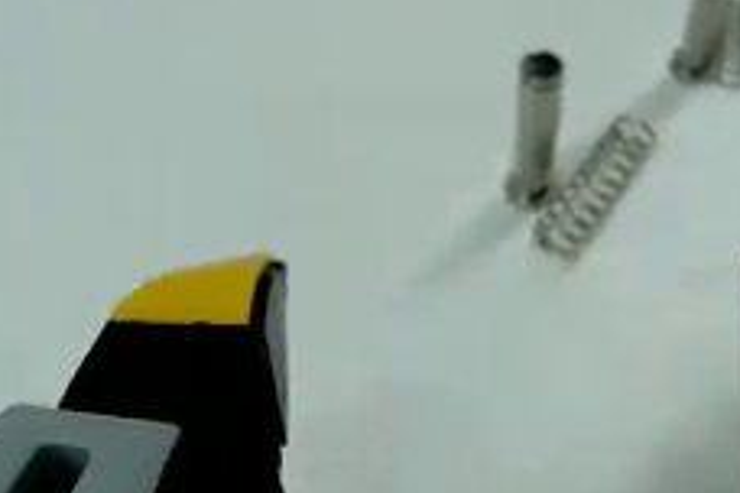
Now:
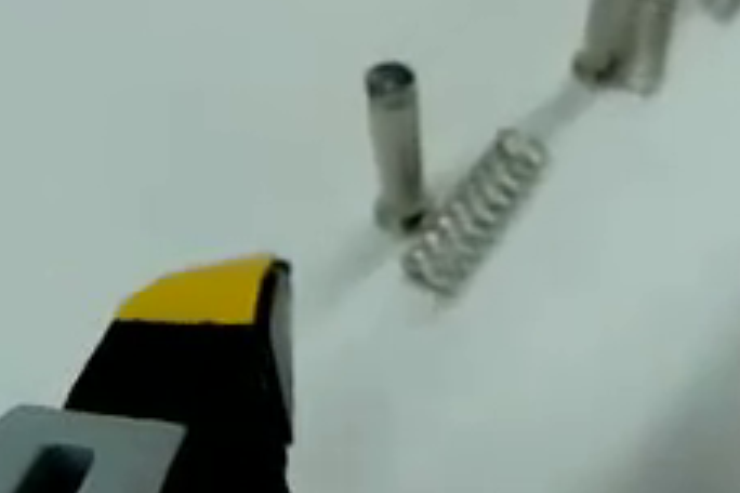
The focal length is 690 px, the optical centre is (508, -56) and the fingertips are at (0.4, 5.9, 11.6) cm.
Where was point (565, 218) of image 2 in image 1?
[670, 196]
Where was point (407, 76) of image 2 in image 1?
[555, 64]
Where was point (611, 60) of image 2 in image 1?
[706, 58]
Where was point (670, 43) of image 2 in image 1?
out of view
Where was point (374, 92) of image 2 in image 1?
[526, 77]
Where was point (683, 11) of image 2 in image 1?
out of view
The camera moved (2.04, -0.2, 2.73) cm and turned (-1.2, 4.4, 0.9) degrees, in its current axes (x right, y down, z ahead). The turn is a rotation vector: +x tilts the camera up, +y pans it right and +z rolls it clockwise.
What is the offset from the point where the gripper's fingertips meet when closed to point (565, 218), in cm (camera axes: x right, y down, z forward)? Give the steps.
Same point in image 1: (670, 196)
Lens distortion: too large to triangulate
Estimated depth ≈ 18.0 cm
Right of the camera ≈ 1.6 cm
Down from the camera ≈ 7.6 cm
Offset = (right, down, depth) - fingertips = (1.6, 7.6, 18.0) - (0.4, 5.9, 11.6) = (1.2, 1.7, 6.4) cm
Between the fingers? no
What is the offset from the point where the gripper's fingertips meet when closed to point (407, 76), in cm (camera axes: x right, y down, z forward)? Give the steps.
Same point in image 1: (555, 64)
Lens distortion: small
With the camera's turn undone = (555, 64) rotated by (1.2, -4.4, -0.9) degrees = (504, 49)
Disparity in x = 504 - 407 = 97 px
Pixels from centre = 504 - 508 = -4 px
Depth = (focal length × move right - pixels from centre × move ahead) / disparity = (690 × 2.04 - (-4) × 2.73) / 97 = (1407.6 - (-10.92)) / 97 = 1418.52 / 97 = 14.6 cm
Right of the camera = (x - centre x) × depth / focal length = (407 - 508) × 14.6 / 690 = -2.1 cm
Down from the camera = (y - centre y) × depth / focal length = (76 - (-56)) × 14.6 / 690 = 2.8 cm
Offset = (right, down, depth) - fingertips = (-2.1, 2.8, 14.6) - (0.4, 5.9, 11.6) = (-2.5, -3.1, 3.0) cm
Between the fingers? no
